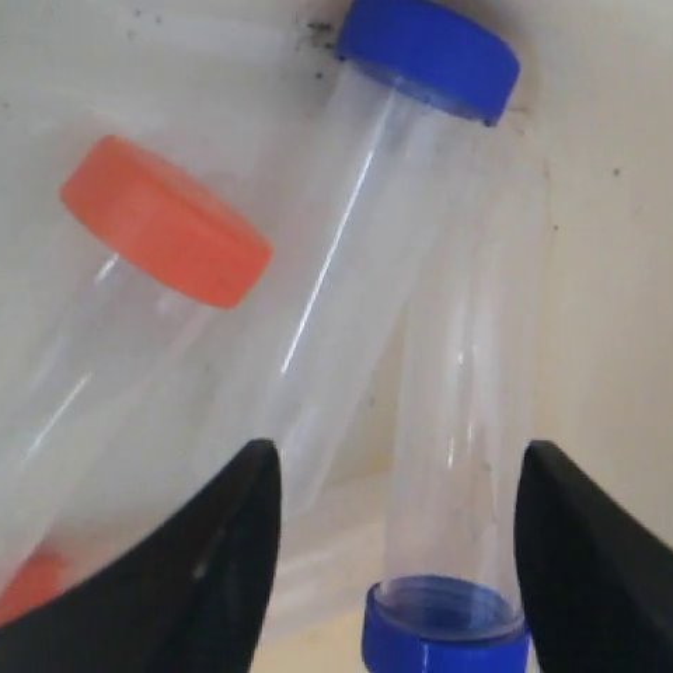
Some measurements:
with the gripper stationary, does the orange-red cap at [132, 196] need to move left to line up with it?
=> No.
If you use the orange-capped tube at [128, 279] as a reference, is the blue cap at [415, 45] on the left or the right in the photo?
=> Right.
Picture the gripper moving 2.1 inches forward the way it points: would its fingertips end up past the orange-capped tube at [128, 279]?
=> Yes.
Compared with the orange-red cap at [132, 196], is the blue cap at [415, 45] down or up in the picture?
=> Up.
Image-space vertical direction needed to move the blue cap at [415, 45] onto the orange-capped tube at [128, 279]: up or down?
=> Down.
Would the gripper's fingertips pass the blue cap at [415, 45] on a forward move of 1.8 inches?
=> Yes.
